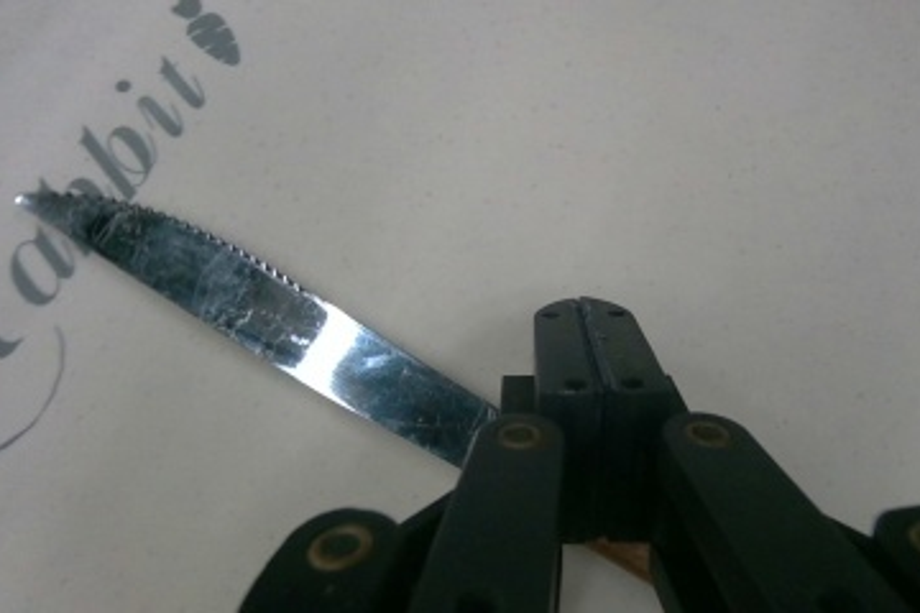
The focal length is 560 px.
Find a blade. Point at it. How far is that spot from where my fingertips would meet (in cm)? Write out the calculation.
Where the fingertips would meet: pixel (584, 338), depth ≈ 11.2 cm
Blade: pixel (215, 279), depth ≈ 10.8 cm
Ahead = object depth − fingertip depth = 10.8 − 11.2 = -0.4 cm
Right of the fingertips ≈ -7.3 cm
Down from the fingertips ≈ -1.2 cm
Straight-line distance = √(ahead² + right² + down²) = √((-0.4)² + (-7.3)² + (-1.2)²) = 7.4 cm
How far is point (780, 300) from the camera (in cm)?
12.1
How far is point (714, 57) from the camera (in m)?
0.133
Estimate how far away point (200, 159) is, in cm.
11.4
